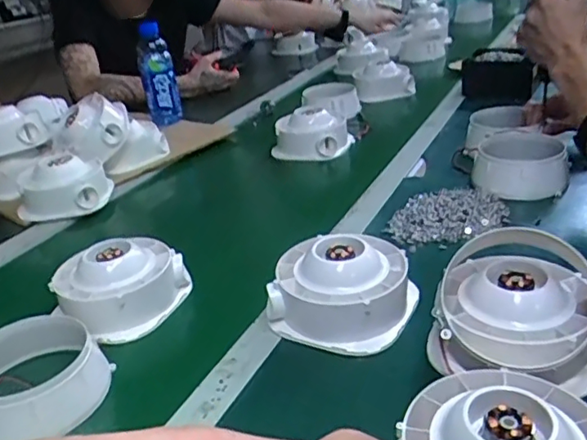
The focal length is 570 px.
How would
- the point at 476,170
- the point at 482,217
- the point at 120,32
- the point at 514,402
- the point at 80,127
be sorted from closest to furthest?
the point at 514,402 < the point at 482,217 < the point at 476,170 < the point at 80,127 < the point at 120,32

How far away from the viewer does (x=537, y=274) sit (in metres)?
0.482

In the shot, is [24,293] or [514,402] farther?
[24,293]

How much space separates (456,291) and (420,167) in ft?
1.375

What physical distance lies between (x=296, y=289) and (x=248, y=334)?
6.8cm

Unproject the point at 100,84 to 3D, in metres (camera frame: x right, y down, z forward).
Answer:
(-0.460, -0.322, 1.347)

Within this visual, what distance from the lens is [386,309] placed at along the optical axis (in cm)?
52.0

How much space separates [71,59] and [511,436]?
1328 millimetres

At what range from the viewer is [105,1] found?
55.43 inches

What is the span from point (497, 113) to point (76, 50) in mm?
1043

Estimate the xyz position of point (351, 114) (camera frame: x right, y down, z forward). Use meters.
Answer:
(0.115, -0.210, 1.129)

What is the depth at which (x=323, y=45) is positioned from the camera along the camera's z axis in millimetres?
1707

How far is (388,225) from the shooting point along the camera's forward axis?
0.713m

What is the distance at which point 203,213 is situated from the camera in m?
1.857

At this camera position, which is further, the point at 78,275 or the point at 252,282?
the point at 252,282

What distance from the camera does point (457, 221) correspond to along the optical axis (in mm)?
688

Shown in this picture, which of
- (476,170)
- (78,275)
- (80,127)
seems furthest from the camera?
(80,127)

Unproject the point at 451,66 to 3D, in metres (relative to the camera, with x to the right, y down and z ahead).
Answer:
(0.361, -0.350, 1.293)

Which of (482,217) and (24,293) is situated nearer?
(482,217)

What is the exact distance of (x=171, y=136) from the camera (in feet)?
3.843

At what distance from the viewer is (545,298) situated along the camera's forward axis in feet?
1.521

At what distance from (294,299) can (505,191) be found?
1.183ft

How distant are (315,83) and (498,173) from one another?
545 mm
